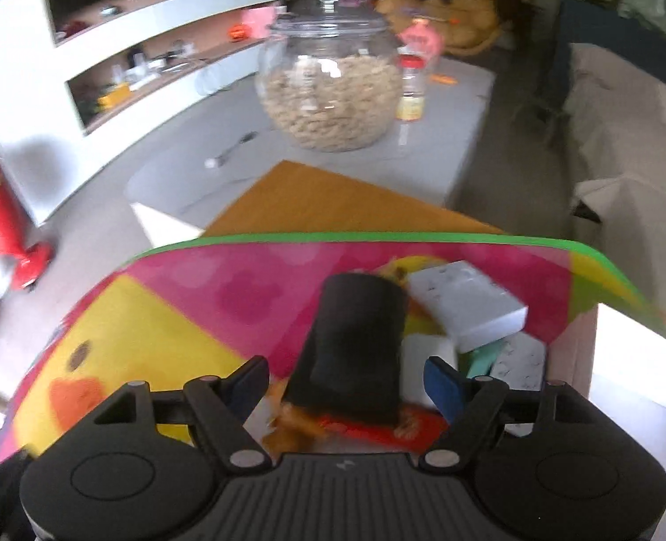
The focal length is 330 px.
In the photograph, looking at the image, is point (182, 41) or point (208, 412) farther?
point (182, 41)

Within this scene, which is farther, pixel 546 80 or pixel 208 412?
pixel 546 80

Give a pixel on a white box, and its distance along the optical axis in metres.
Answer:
[467,303], 0.194 metres

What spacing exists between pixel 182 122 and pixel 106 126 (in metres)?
0.47

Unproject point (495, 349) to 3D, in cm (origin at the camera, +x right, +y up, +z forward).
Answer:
(10.7, -5.1, 19.5)

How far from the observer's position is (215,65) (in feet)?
5.67

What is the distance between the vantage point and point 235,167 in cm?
57.7

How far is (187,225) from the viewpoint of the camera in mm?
490

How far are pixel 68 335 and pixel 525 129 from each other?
1966 mm

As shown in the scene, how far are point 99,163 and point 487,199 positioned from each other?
6.252ft

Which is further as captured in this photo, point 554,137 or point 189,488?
point 554,137

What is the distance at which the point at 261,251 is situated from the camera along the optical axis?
27.1 centimetres

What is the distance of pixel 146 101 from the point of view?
4.899ft

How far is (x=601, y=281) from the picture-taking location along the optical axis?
239 millimetres

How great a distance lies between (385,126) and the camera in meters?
0.56

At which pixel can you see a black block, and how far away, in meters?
(354, 348), 0.167 meters

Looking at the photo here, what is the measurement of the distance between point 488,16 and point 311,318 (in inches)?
80.54

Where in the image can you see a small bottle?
(411, 88)

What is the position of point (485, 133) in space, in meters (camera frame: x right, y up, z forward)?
(0.736, 0.680, 1.401)

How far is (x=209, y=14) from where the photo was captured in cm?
153.4
